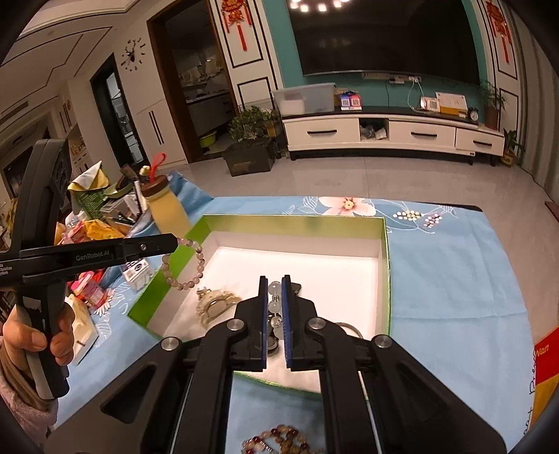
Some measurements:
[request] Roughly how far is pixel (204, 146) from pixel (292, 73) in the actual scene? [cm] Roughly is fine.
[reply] 182
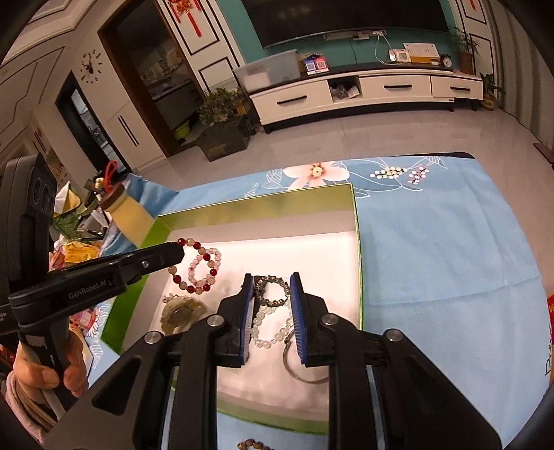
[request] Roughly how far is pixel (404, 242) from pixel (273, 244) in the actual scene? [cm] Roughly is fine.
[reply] 16
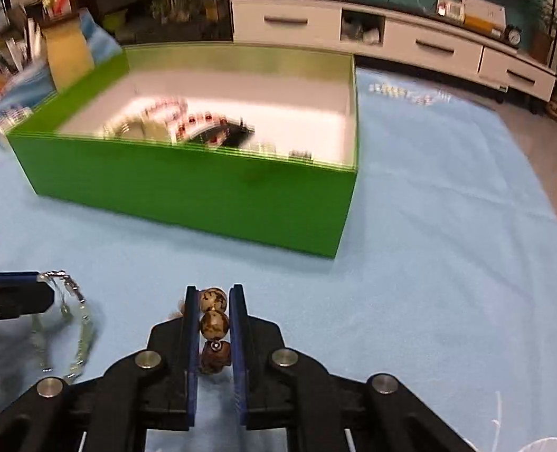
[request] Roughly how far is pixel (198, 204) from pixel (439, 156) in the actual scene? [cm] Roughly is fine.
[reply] 25
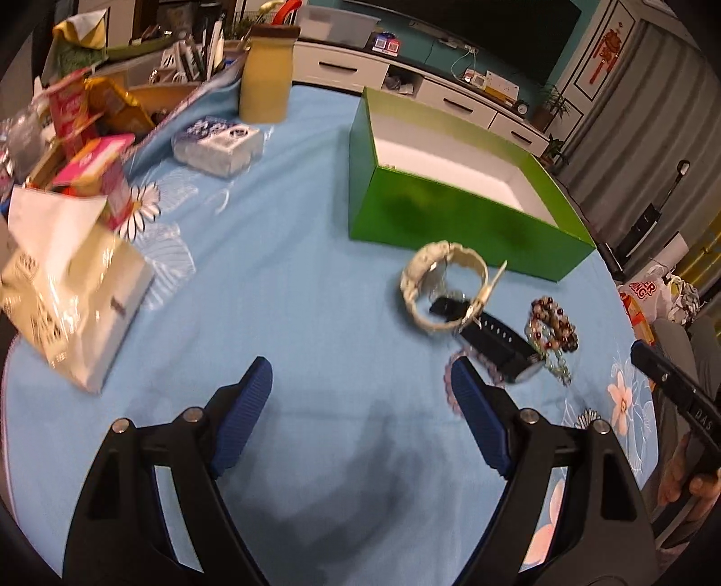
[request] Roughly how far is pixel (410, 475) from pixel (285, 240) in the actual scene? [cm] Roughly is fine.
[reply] 18
